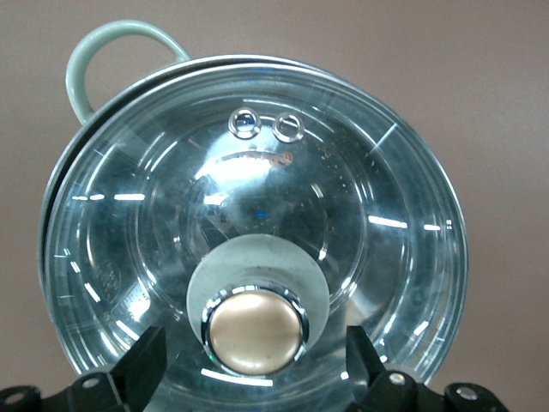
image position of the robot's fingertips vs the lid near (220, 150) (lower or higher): lower
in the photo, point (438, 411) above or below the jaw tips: below
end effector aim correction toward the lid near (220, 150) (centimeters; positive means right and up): -2.8, 9.6
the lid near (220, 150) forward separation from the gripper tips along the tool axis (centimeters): 6.8
